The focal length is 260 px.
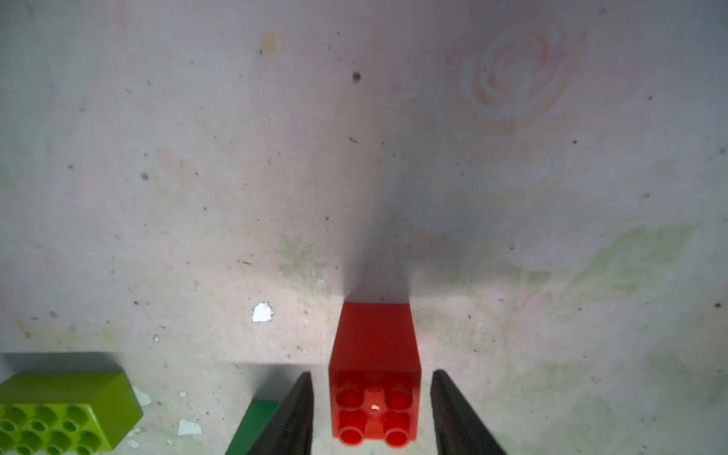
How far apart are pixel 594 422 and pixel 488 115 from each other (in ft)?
0.54

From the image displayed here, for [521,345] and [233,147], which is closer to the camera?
[233,147]

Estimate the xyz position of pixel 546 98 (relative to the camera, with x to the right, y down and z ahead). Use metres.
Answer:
(0.065, -0.046, 0.093)

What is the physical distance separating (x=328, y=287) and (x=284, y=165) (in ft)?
0.18

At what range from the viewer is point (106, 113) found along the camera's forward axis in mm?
101

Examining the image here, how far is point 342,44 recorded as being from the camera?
91 millimetres

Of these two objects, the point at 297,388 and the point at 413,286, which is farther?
the point at 413,286

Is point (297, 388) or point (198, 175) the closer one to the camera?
point (297, 388)

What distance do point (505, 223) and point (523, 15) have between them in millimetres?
68

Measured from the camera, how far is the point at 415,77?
9.3cm

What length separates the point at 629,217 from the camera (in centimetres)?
10.5

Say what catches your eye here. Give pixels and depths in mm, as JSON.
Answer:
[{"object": "small red brick", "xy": [373, 343], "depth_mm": 94}]

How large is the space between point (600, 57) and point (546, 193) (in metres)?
0.05

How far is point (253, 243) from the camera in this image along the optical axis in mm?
115

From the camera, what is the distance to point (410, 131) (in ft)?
0.32

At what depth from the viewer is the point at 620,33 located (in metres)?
0.09

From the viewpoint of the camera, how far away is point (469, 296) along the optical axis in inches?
4.68

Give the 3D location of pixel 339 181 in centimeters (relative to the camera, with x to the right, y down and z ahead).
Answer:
(-1.1, -2.0, 10.6)
